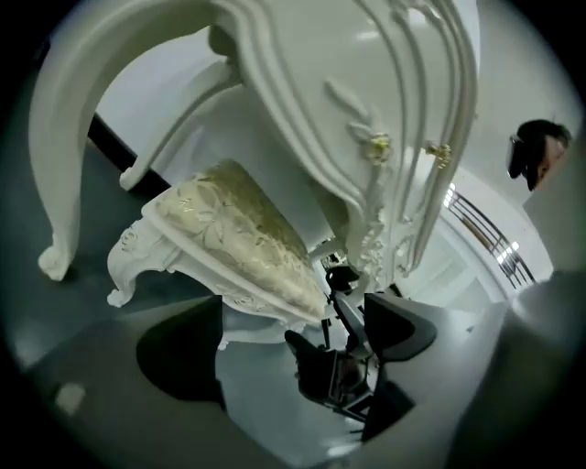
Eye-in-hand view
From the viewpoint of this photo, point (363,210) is 15.1 cm away.
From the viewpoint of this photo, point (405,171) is 11.3 cm away.
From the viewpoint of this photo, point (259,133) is 37.3 cm away.
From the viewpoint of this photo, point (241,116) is 32.5 cm away.
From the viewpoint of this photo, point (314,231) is 78.1 cm away.
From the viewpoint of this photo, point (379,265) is 31.3 cm away.
